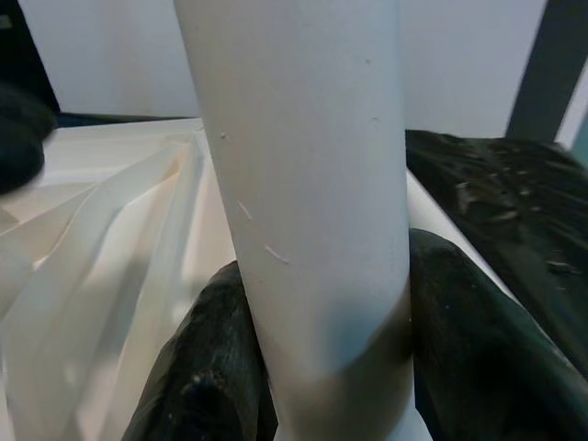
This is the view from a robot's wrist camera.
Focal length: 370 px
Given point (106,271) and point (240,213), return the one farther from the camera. My answer is point (106,271).
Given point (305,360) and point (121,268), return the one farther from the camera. My answer is point (121,268).
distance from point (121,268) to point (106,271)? ~0.4 inches
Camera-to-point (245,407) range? The depth is 2.5 inches.
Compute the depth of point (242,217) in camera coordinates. About 2.5 inches.
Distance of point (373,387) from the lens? Point (373,387) sits about 2.8 inches away.
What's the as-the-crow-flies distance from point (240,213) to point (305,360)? They're about 1.2 inches apart.
